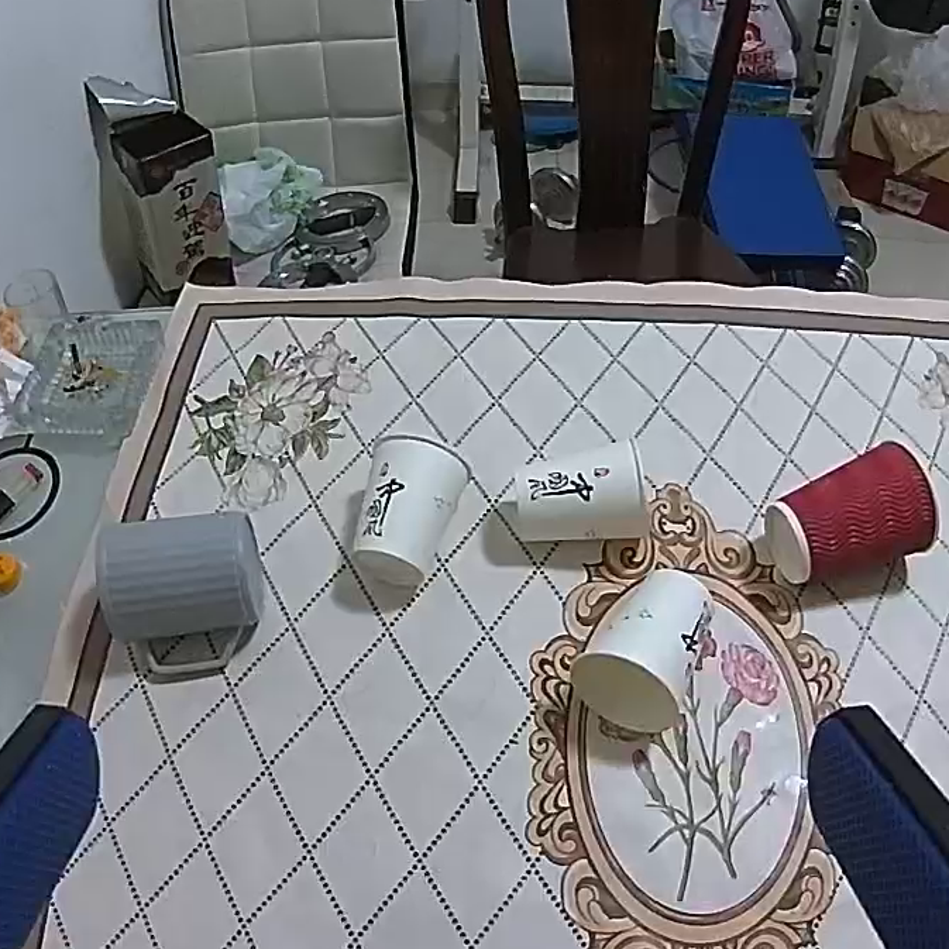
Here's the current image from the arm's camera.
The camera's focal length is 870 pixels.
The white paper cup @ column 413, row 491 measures 6.0 cm across.
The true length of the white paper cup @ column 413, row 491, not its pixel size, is 10.2 cm.
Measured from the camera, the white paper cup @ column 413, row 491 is 59.3 cm away.
